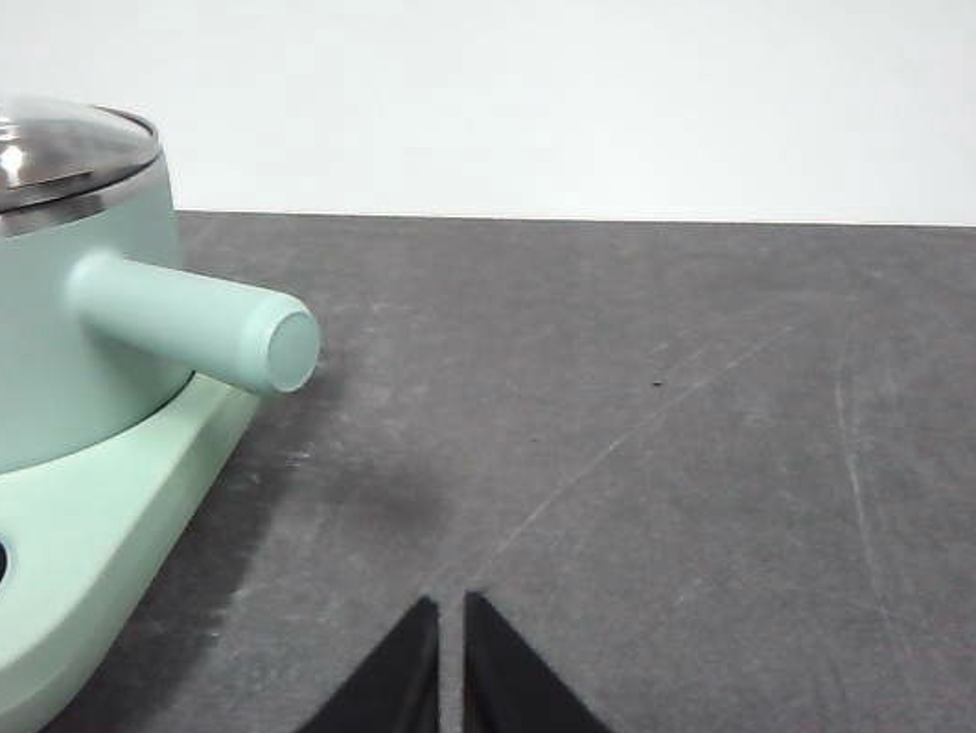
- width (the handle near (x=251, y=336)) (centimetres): 2.7
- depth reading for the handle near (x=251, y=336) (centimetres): 24.0
